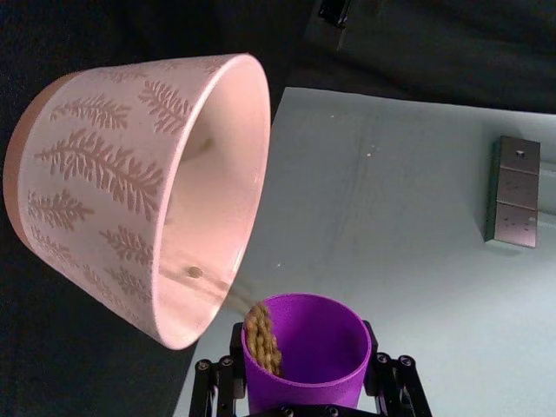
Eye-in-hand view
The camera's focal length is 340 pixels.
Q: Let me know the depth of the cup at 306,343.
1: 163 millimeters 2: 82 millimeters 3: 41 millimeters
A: 1: 163 millimeters
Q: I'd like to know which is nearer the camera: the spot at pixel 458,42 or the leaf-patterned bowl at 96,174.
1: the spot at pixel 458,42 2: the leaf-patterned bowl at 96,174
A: 2: the leaf-patterned bowl at 96,174
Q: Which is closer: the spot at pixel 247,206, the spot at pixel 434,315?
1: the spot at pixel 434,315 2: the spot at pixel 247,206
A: 2: the spot at pixel 247,206
